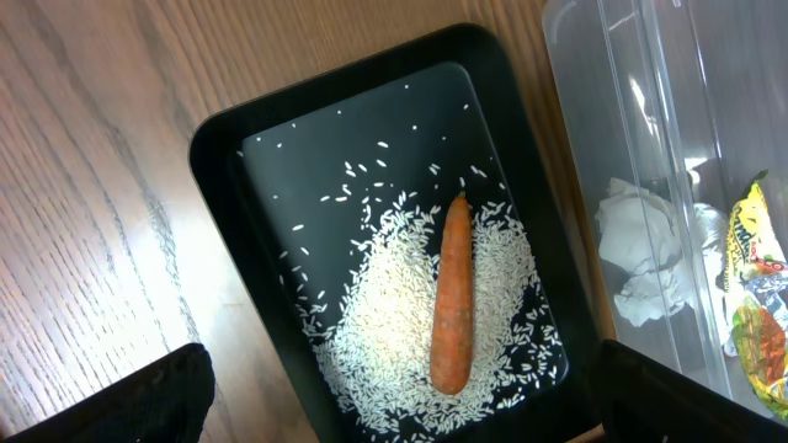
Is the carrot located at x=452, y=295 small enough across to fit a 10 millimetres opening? No.
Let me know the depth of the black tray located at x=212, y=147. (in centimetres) 23.1
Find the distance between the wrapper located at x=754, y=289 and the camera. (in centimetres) 26.3
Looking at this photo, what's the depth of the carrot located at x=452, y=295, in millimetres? 257
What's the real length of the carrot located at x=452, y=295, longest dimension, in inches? 5.2
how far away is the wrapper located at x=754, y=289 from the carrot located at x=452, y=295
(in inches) 7.9
